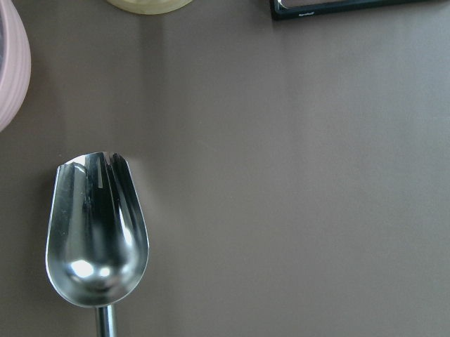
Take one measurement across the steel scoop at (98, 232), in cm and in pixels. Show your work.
Real size ≈ 14.8 cm
Edge pixels: (90, 306), (108, 152)
Size in pixels = √((108 − 90)² + (306 − 152)²) = 155 px
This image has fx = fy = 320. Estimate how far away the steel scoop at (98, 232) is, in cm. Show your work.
Depth = focal length × real size / size in pixels = 320 × 14.8 / 155 = 30.6 cm
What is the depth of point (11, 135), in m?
0.337
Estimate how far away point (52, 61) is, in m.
0.336
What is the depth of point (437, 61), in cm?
34.6
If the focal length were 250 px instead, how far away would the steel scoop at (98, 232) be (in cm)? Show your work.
Depth = focal length × real size / size in pixels = 250 × 14.8 / 155 = 23.9 cm
